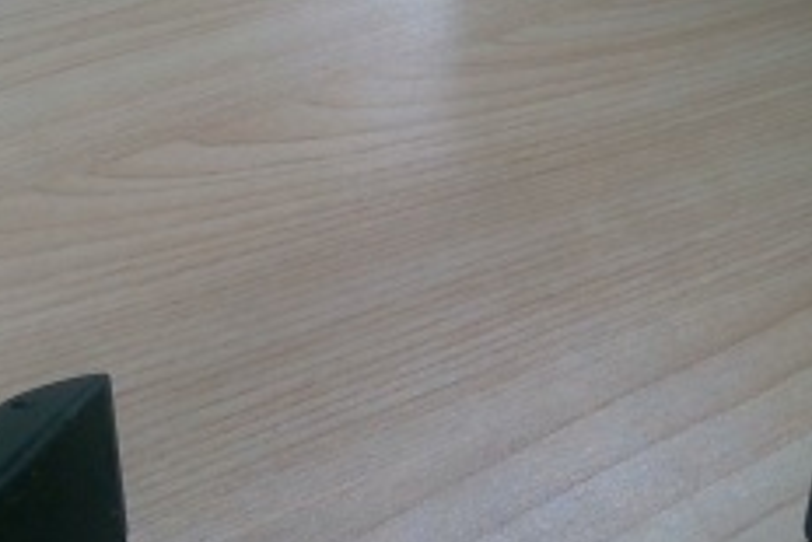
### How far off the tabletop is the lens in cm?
12.6 centimetres.

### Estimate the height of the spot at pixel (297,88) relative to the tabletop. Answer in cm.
0.0 centimetres.

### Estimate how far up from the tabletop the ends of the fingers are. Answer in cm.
2.5 centimetres.

